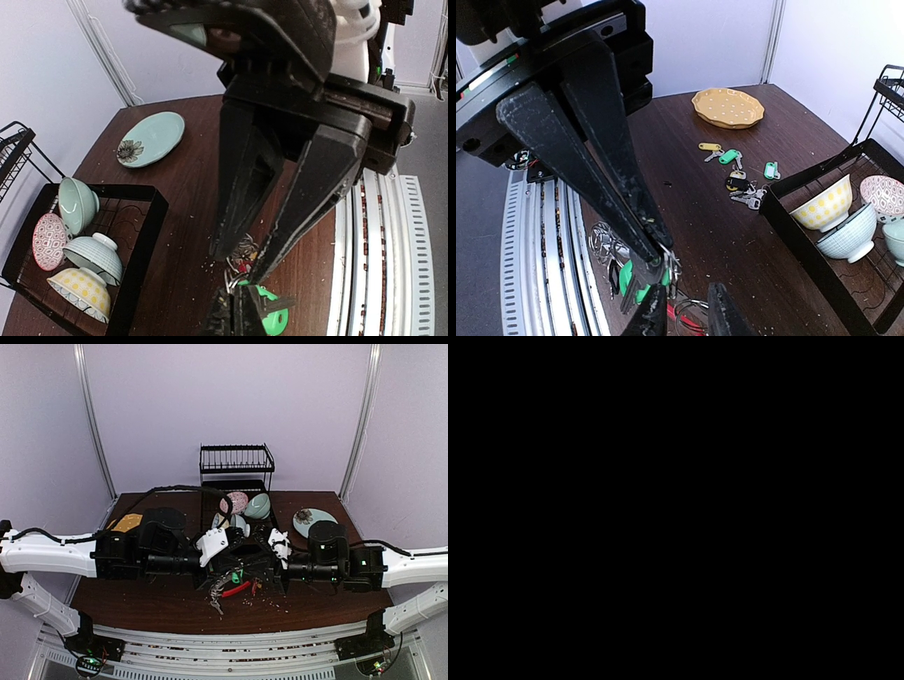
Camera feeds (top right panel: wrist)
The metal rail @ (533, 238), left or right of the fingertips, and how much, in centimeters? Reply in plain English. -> The arm's lateral step to align the jaws with the metal rail @ (533, 238) is 24.9 centimeters to the left.
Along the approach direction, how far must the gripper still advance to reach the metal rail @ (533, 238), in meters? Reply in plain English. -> Measured along the approach axis, the fingertips are short of the metal rail @ (533, 238) by 0.191 meters.
